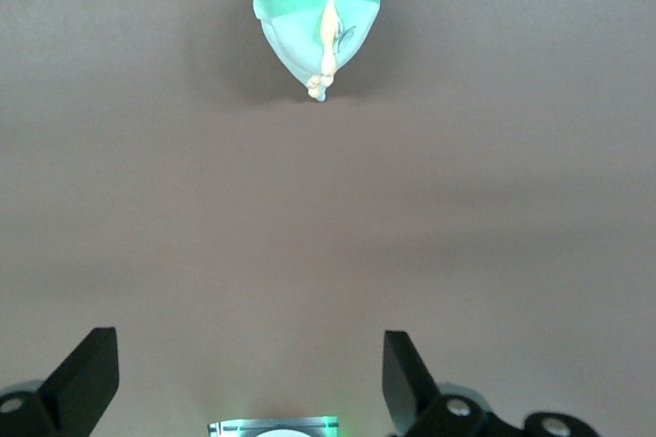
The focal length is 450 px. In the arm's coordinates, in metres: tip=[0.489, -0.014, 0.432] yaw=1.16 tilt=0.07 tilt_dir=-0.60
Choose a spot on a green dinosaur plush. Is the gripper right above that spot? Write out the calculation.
Green dinosaur plush: pixel (322, 6)
Where the gripper would land: (277, 160)
Error right in the image ≈ 0.043 m
Error up in the image ≈ 0.159 m
Image right, in the arm's axes = (cos(yaw), sin(yaw)) = (cos(1.16), sin(1.16)) = (0.399, 0.917)
Image up, in the arm's axes = (-sin(yaw), cos(yaw)) = (-0.917, 0.399)
Move = error right * image right + error up * image up = 0.043 * (0.399, 0.917) + 0.159 * (-0.917, 0.399) = (-0.129, 0.103) m
Goal = tip + move = (0.489, -0.014) + (-0.129, 0.103) = (0.360, 0.089) m
Distance to move = sqrt((-0.129)^2 + 0.103^2) = 0.165 m
Lined up (within 0.02 m)? 0.165 >= 0.02, so no
